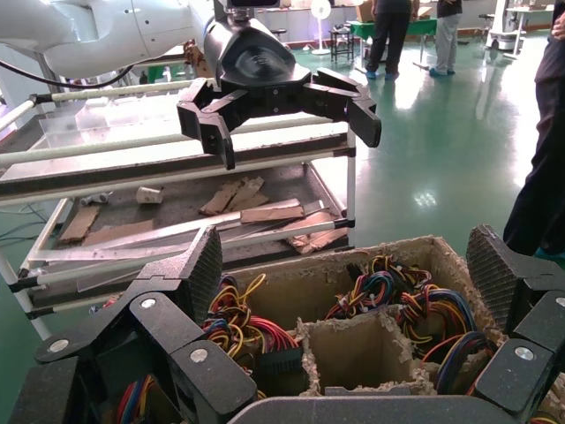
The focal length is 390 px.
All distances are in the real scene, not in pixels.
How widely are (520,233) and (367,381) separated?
1.44m

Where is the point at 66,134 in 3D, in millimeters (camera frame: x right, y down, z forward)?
(-728, -262, 1372)

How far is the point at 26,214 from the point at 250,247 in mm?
1941

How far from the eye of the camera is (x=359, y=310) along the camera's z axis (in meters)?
0.42

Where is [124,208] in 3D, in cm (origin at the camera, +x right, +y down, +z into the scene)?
(-65.6, -1.3, 167.8)

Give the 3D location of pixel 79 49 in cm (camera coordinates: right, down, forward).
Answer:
(-29.1, -23.3, 58.1)

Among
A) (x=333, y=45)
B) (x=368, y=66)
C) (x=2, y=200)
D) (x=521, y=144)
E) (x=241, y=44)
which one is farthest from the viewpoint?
(x=333, y=45)

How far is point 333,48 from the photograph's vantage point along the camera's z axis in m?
6.13

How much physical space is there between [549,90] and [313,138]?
0.83m

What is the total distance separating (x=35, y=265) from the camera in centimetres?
132.9

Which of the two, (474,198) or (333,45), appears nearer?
(474,198)

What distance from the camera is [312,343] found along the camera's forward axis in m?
0.41

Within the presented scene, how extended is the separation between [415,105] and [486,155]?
1270 millimetres

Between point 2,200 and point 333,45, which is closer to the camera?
point 2,200

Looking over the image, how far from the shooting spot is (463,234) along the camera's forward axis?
79.68 inches

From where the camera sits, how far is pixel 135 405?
360mm

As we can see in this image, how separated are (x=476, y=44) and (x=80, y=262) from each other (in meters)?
7.04

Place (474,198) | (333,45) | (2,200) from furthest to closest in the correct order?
(333,45), (474,198), (2,200)

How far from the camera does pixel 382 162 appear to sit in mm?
2848

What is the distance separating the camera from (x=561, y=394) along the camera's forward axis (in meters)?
0.29

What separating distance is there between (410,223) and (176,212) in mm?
1292

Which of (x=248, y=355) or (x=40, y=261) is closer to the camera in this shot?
(x=248, y=355)

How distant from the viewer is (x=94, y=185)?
3.553 feet
